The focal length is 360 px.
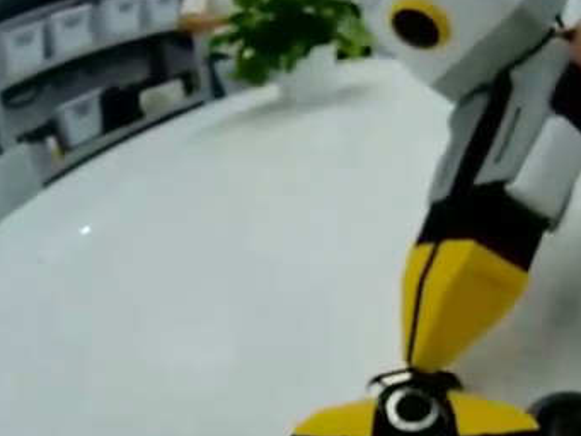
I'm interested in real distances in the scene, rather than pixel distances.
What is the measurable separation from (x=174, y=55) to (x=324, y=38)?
2.419m

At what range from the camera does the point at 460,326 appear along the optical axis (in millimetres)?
102

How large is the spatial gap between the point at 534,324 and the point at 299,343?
0.122m

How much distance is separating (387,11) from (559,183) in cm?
10.2

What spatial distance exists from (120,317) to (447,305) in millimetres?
234

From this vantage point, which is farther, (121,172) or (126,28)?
(126,28)

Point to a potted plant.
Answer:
[293, 26]

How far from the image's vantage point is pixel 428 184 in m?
0.305

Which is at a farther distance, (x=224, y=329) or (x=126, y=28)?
(x=126, y=28)

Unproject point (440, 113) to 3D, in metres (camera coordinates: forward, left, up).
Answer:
(0.522, -0.230, 0.171)

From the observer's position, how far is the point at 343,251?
24.7cm

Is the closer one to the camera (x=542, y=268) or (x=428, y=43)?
(x=428, y=43)

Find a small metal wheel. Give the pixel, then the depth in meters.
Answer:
[413,421], 0.105 meters

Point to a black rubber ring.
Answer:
(408, 378)

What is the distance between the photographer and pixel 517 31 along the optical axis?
0.104m

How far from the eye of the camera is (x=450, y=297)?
3.99 inches

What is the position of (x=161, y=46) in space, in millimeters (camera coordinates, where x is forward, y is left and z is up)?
(2563, 1132, 1325)

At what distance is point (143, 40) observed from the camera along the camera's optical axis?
2.412m

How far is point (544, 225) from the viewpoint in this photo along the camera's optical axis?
96 mm

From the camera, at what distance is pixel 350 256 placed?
0.238 metres
